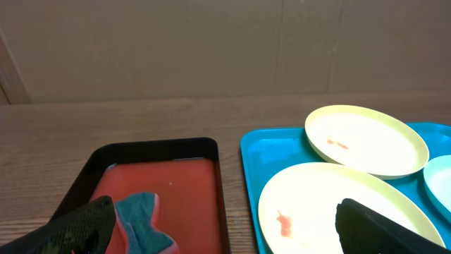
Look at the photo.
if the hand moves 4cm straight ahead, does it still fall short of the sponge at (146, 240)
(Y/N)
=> Y
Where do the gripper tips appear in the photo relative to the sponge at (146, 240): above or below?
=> above
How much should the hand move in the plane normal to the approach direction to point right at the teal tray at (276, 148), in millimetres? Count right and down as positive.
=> (88, 138)
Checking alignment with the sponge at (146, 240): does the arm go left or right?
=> left
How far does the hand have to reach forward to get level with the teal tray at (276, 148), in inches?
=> 10.8
